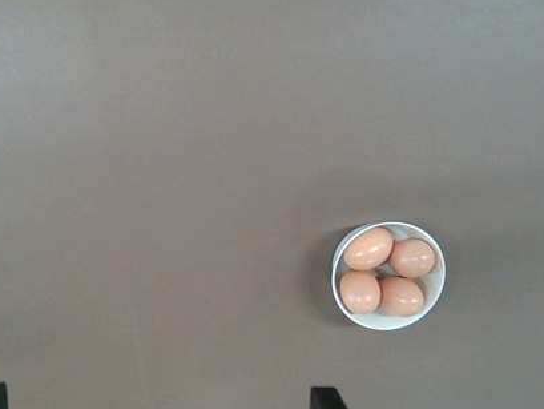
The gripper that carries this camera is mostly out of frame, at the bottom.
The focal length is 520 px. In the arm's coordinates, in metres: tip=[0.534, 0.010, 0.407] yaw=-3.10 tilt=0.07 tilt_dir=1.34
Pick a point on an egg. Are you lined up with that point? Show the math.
Egg: pixel (370, 248)
Going straight down, the gripper lands at: (190, 197)
Offset right in the picture ≈ 0.185 m
Offset up in the picture ≈ -0.049 m
Picture right, in the arm's axes = (cos(yaw), sin(yaw)) = (cos(-3.10), sin(-3.10)) = (-0.999, -0.042)
Picture up, in the arm's axes = (-sin(yaw), cos(yaw)) = (0.042, -0.999)
Move = offset right × picture right + offset up × picture up = 0.185 × (-0.999, -0.042) + (-0.049) × (0.042, -0.999) = (-0.187, 0.041) m
Goal = tip + move = (0.534, 0.010) + (-0.187, 0.041) = (0.347, 0.051) m
Length of the move = √((-0.187)² + 0.041²) = 0.191 m
Lined up (within 0.02 m)? 0.191 ≥ 0.02, so no
